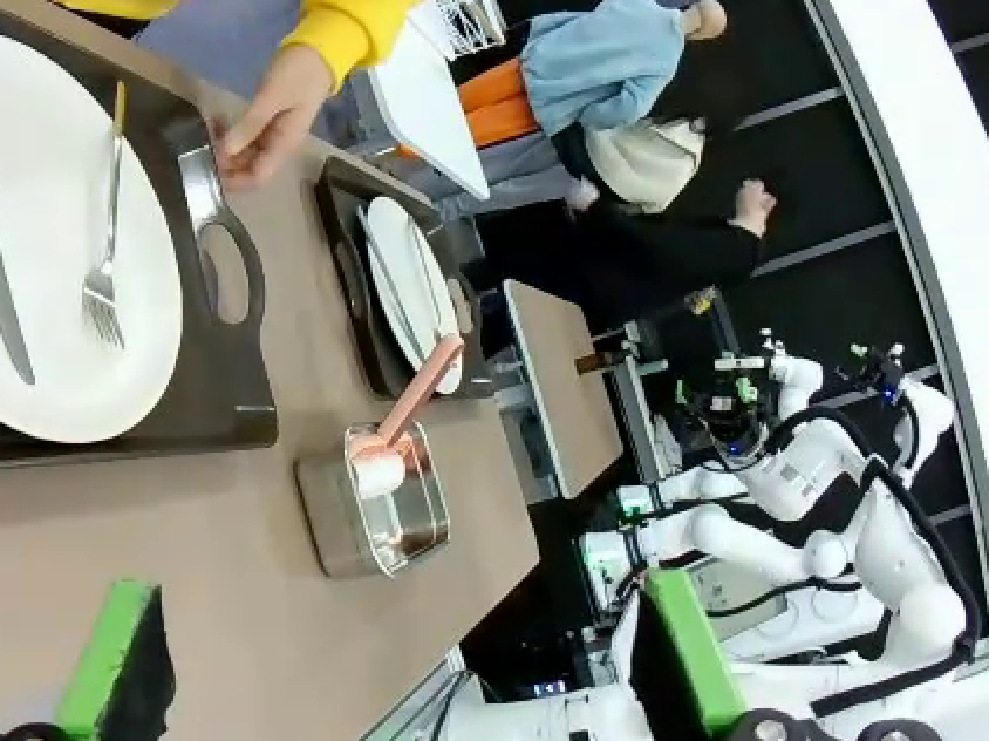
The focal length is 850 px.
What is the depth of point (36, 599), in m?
0.40
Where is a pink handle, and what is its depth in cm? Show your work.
Position in the image: (448, 348)
Opposite edges: (383, 442), (457, 337)
Size in the image = sqrt((457 - 383)^2 + (442 - 337)^2) = 128 px
True size ≈ 10.8 cm
Distance from the camera = focal length * true size / size in the image = 850 * 10.8 / 128 = 71.7 cm
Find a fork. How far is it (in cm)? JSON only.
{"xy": [99, 306], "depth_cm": 50.8}
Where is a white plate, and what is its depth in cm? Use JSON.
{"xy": [48, 134], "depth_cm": 51.7}
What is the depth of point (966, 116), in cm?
343.9
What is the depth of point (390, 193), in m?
1.07
